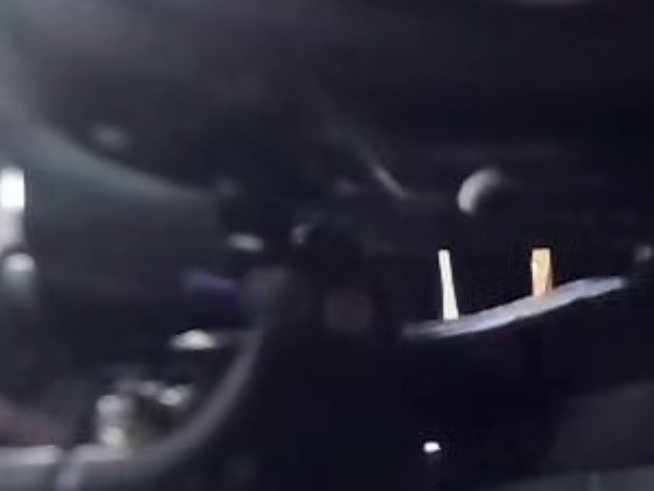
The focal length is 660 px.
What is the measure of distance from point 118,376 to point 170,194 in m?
0.016

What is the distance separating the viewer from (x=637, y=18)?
4.4 cm

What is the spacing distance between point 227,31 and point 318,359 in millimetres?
26

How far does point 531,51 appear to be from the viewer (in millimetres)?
47

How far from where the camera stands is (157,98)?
54mm

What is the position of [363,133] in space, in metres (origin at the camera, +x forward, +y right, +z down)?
(0.054, 0.003, -0.009)

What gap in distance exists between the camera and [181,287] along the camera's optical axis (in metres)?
0.061

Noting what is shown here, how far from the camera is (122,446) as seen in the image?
5.5cm

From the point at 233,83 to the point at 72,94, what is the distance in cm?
1.2

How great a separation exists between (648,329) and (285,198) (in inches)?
1.71

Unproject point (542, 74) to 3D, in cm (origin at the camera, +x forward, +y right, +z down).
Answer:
(4.8, 1.6, -1.2)

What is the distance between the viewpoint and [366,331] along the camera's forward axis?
0.207ft

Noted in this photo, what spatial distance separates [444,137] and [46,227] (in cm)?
3.3

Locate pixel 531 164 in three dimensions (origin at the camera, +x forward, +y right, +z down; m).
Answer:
(0.053, 0.016, -0.007)

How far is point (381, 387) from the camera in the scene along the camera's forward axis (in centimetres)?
6.3

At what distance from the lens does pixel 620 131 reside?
5.0cm

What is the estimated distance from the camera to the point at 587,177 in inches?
2.08
